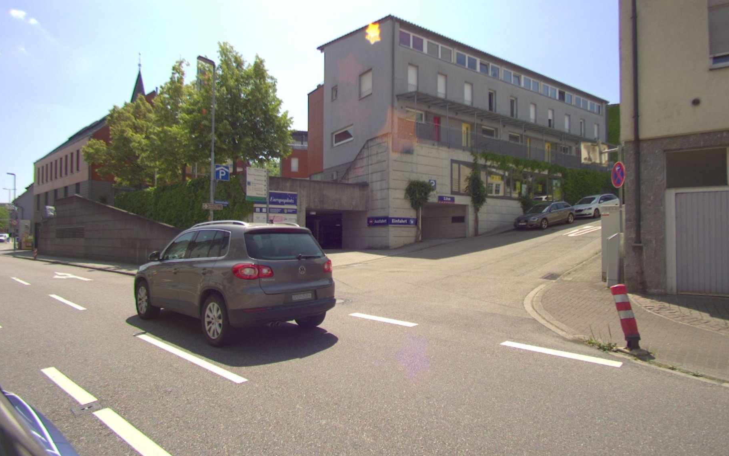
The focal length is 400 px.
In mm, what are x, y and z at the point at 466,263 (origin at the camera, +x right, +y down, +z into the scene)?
(3511, 1191, 13826)

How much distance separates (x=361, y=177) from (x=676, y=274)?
1701 centimetres

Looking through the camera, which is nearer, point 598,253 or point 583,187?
point 598,253

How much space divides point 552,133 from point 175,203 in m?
29.0

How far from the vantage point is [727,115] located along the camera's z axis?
7.60 metres

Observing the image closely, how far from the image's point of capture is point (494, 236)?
22.2m

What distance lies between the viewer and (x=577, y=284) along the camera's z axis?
9.68 m

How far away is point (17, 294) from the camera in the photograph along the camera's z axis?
10.1 metres

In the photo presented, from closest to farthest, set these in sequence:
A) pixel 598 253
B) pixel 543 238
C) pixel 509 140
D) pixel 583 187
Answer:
pixel 598 253
pixel 543 238
pixel 509 140
pixel 583 187

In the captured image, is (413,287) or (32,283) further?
(32,283)

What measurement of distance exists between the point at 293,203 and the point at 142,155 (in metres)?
14.8

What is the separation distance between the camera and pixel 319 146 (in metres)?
31.1

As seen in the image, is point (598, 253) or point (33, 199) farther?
point (33, 199)

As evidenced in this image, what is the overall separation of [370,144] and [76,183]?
27.9 meters

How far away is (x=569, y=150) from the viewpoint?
3521 centimetres

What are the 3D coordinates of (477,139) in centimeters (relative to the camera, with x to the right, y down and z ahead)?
(717, -546, 2536)

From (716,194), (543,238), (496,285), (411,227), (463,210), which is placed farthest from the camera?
(463,210)

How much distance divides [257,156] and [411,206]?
8570mm

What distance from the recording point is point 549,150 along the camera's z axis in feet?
112

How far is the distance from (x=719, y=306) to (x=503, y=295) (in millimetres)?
3635

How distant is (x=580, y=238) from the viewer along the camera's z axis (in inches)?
730

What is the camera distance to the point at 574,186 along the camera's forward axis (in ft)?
103

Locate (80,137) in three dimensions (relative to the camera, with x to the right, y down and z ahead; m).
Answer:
(-27.89, -8.64, 39.00)
